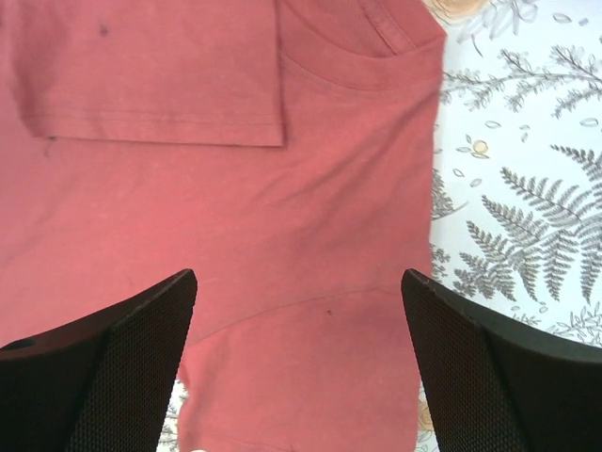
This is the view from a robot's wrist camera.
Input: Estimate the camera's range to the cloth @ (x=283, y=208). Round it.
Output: Roughly 25cm
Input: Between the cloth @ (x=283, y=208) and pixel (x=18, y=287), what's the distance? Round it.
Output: Roughly 24cm
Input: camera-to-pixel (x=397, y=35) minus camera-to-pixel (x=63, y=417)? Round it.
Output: Roughly 15cm
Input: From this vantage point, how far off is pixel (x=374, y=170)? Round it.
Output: Roughly 24cm
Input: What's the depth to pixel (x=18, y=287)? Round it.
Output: Roughly 31cm
